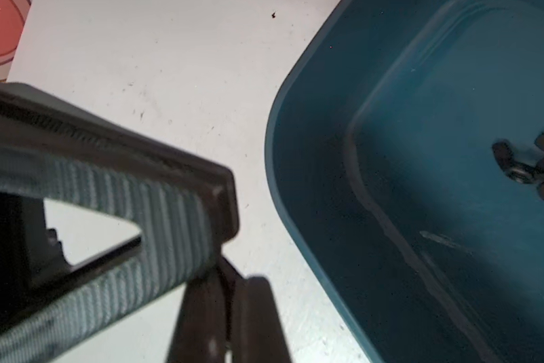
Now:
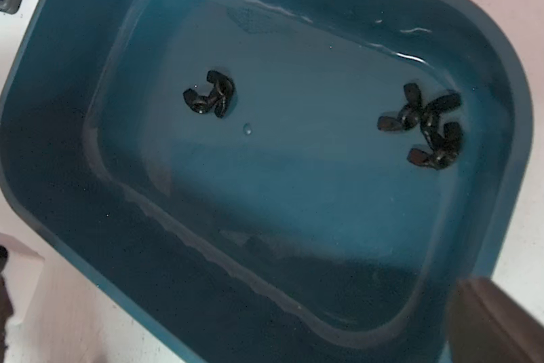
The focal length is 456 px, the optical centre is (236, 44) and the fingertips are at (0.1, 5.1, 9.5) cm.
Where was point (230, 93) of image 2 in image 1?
out of view
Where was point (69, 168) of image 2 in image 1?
[330, 175]
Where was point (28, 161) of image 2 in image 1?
[293, 161]
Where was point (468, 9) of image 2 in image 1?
out of view
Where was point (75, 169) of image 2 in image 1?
[333, 175]
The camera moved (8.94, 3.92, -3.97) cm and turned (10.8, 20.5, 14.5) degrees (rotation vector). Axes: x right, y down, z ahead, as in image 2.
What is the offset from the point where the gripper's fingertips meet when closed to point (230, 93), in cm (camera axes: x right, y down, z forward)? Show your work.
Match in image 1: out of view, so can't triangulate
Depth by eye ≈ 27.3 cm
Right of the camera ≈ -0.4 cm
Down from the camera ≈ 2.7 cm
Offset = (right, down, depth) − fingertips = (-0.4, 2.7, 27.3) − (0.1, 5.1, 9.5) = (-0.5, -2.4, 17.8) cm
Between the fingers? no
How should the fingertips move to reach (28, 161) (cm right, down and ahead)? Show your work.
Match in image 1: (293, 161)
Lens distortion: small
Without the rotation = (293, 161) rotated by (-10.8, -20.5, -14.5) degrees = (169, 261)
Shift in x = 169 − 28 = 141 px
Pixels from centre = 169 − 236 = -67 px
Depth = (focal length × move right − pixels from centre × move ahead) / shift = (456 × 8.94 − (-67) × (-3.97)) / 141 = (4076.64 − 265.99) / 141 = 3810.65 / 141 = 27.0 cm
Right of the camera ≈ -12.3 cm
Down from the camera ≈ 6.4 cm
Offset = (right, down, depth) − fingertips = (-12.3, 6.4, 27.0) − (0.1, 5.1, 9.5) = (-12.4, 1.3, 17.5) cm
Between the fingers? no
